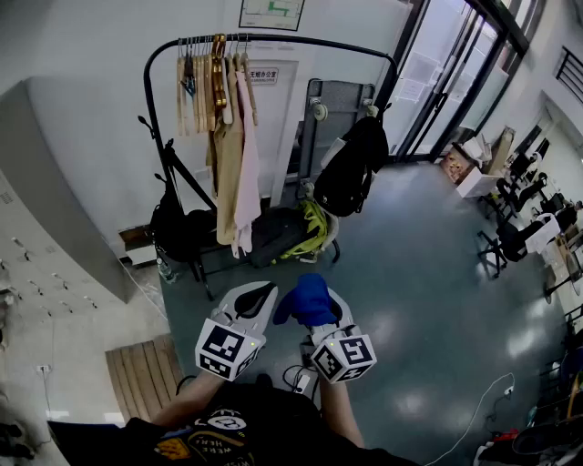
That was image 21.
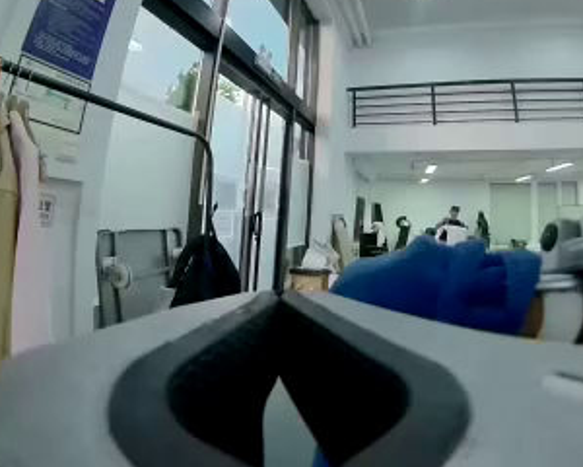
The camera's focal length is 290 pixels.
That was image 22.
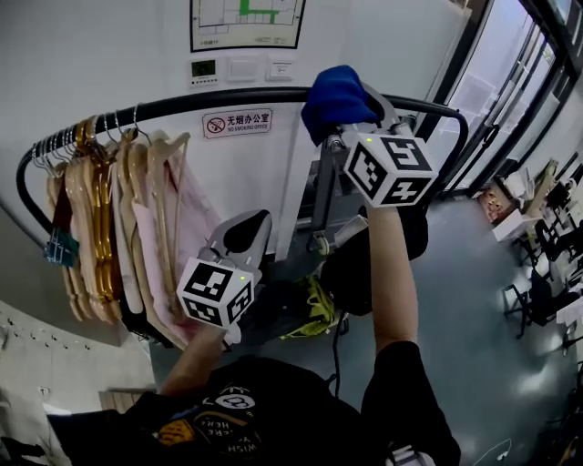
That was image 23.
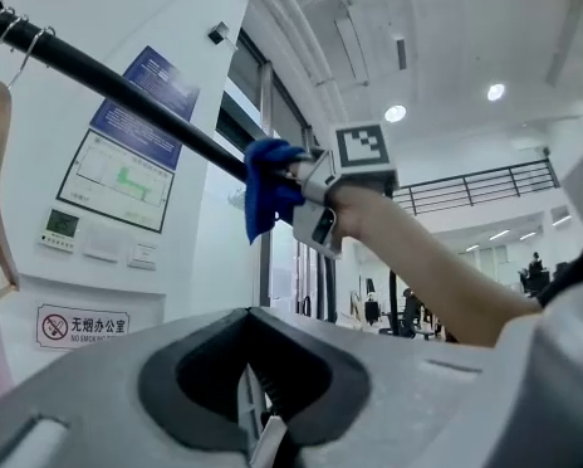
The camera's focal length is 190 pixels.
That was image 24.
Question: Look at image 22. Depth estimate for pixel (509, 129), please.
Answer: 4.26 meters

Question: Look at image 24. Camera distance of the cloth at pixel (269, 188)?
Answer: 0.25 meters

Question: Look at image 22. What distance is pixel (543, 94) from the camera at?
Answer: 3.96 meters

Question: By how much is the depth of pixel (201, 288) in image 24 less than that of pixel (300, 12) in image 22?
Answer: 2.46 meters

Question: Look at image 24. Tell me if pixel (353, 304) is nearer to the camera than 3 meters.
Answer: no

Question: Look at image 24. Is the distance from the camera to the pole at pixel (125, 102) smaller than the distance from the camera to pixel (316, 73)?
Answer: yes

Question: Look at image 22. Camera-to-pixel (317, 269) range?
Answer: 3.88 meters

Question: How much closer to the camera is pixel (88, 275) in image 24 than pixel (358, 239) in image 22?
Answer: 5.44 meters

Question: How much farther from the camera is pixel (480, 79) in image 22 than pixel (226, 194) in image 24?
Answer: 2.96 meters

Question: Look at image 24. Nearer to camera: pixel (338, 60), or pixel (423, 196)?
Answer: pixel (338, 60)

